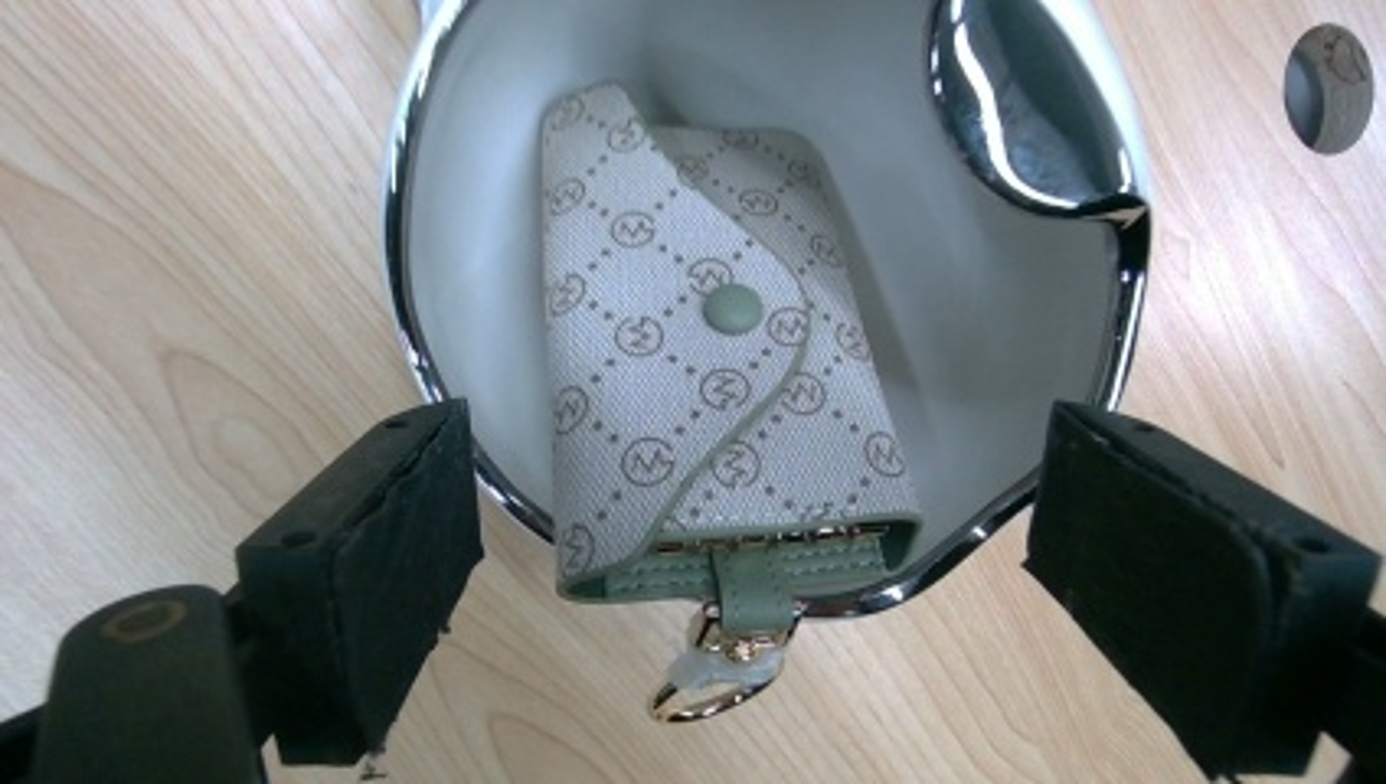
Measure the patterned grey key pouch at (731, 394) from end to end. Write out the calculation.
True span ≈ 12.2 cm
Edge pixels: (722, 131), (743, 702)
Apparent span = √((743 - 722)² + (702 - 131)²) = 571 px
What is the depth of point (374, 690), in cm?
6.9
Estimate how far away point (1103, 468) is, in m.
0.082
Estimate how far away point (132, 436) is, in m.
0.169
